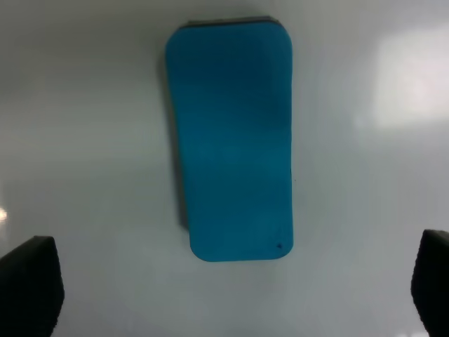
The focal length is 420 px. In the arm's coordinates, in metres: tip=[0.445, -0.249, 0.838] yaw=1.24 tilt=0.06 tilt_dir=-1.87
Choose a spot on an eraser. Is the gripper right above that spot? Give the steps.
Eraser: pixel (231, 141)
Going straight down, the gripper lands at: (242, 172)
Error right in the image: about -0.005 m
Error up in the image: about 0.014 m
Image right, in the arm's axes = (cos(yaw), sin(yaw)) = (cos(1.24), sin(1.24)) = (0.325, 0.946)
Image up, in the arm's axes = (-sin(yaw), cos(yaw)) = (-0.946, 0.325)
Move = error right * image right + error up * image up = -0.005 * (0.325, 0.946) + 0.014 * (-0.946, 0.325) = (-0.015, 0.000) m
New position = tip + move = (0.445, -0.249) + (-0.015, 0.000) = (0.430, -0.249) m
Distance to move = sqrt((-0.015)^2 + 0.000^2) = 0.015 m
Lined up (within 0.02 m)? 0.015 < 0.02, so yes
